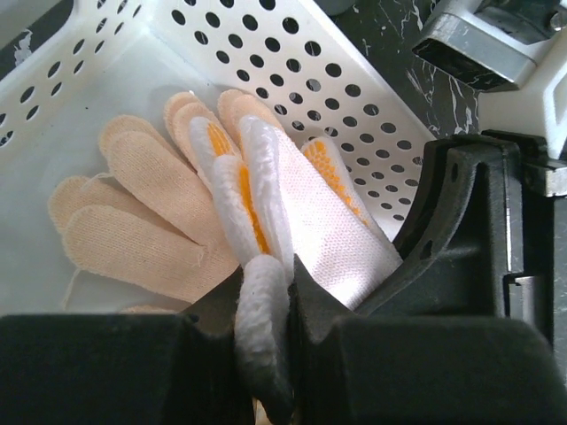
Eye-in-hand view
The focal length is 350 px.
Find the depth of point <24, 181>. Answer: ~15.3 cm
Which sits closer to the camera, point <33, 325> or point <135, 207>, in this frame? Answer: point <33, 325>
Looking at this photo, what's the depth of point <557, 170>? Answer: ~11.0 cm
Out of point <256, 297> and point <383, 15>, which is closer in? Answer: point <256, 297>
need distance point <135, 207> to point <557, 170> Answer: ~17.6 cm
